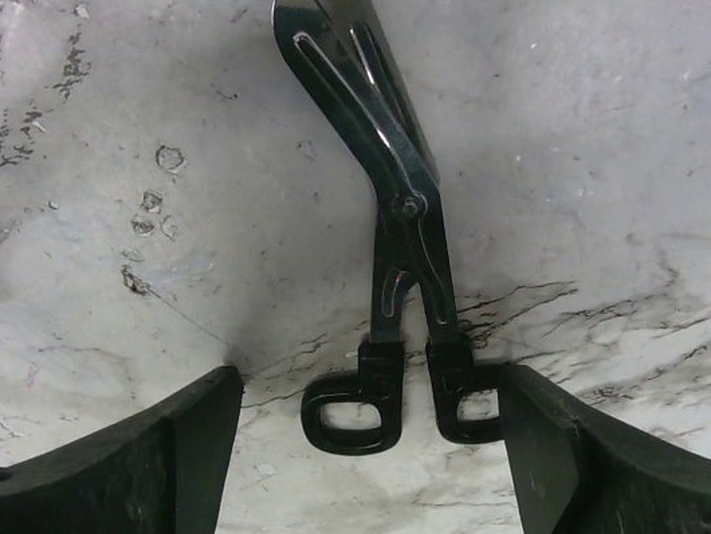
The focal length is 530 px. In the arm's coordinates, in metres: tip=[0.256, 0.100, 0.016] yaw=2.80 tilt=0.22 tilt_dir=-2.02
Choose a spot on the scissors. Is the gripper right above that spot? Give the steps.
Scissors: pixel (338, 54)
Going straight down, the gripper lands at: (368, 375)
Gap right in the image ≈ -0.004 m
Gap up in the image ≈ 0.085 m
Image right, in the arm's axes = (cos(yaw), sin(yaw)) = (cos(2.80), sin(2.80)) = (-0.942, 0.335)
Image up, in the arm's axes = (-sin(yaw), cos(yaw)) = (-0.335, -0.942)
Move = gap right × image right + gap up × image up = -0.004 × (-0.942, 0.335) + 0.085 × (-0.335, -0.942) = (-0.025, -0.081) m
Goal = tip + move = (0.256, 0.100) + (-0.025, -0.081) = (0.231, 0.019) m
Length of the move = √((-0.025)² + (-0.081)²) = 0.085 m
Lined up (within 0.02 m)? 0.085 ≥ 0.02, so no
